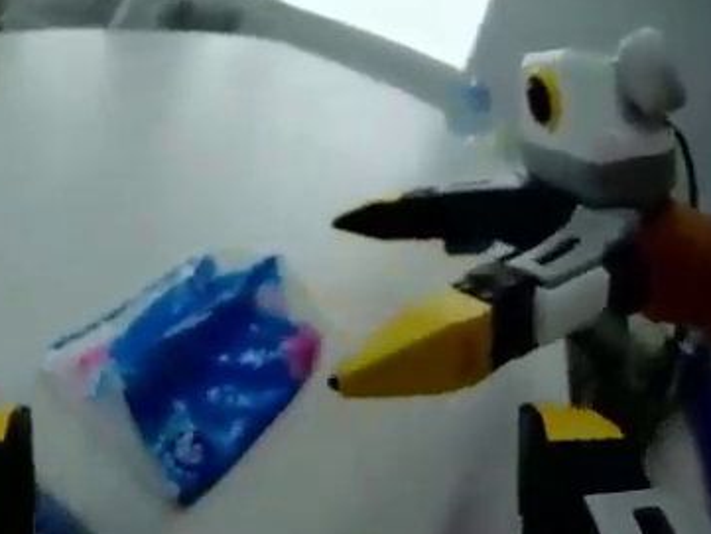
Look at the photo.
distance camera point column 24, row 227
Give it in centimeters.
22.4 centimeters
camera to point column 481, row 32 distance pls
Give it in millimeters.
1776 millimeters
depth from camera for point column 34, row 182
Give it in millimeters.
265 millimeters
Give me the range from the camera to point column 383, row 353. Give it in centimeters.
11.8 centimeters
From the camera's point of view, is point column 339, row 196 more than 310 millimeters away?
yep
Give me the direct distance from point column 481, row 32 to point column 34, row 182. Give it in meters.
2.067 meters
